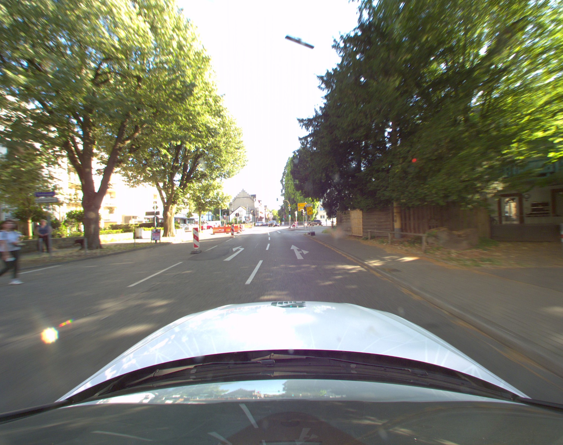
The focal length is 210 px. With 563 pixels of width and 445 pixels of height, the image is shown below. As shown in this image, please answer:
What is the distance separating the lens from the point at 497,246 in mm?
7574

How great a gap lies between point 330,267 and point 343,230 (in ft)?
35.7

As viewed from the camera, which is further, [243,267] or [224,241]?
[224,241]

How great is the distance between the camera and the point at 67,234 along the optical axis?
1691cm

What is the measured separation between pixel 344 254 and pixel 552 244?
699cm

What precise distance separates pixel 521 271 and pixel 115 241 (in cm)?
2251

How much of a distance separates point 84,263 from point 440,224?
14692 mm

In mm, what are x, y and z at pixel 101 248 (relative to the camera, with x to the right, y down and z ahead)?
(-10709, 1552, 12273)

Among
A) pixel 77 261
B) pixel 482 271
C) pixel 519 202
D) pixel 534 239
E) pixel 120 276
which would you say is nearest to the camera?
pixel 482 271

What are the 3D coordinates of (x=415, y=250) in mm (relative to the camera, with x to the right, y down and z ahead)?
(4856, 1065, 7858)

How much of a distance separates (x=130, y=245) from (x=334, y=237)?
45.1 feet

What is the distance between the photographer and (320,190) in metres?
15.5

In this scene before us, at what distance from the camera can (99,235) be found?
12408mm

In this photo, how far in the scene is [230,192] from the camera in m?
32.7

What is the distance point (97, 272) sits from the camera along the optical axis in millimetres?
6580

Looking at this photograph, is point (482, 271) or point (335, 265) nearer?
point (482, 271)

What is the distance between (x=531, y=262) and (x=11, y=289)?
12.9 meters

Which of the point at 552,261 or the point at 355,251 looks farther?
the point at 355,251

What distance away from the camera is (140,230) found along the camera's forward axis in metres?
21.3

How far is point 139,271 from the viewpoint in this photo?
21.1 feet

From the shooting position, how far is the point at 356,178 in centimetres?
1377

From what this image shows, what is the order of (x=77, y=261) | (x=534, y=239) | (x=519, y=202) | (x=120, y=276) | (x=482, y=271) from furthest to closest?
(x=519, y=202) → (x=77, y=261) → (x=534, y=239) → (x=120, y=276) → (x=482, y=271)

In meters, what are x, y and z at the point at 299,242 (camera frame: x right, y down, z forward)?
(0.90, 1.33, 13.37)
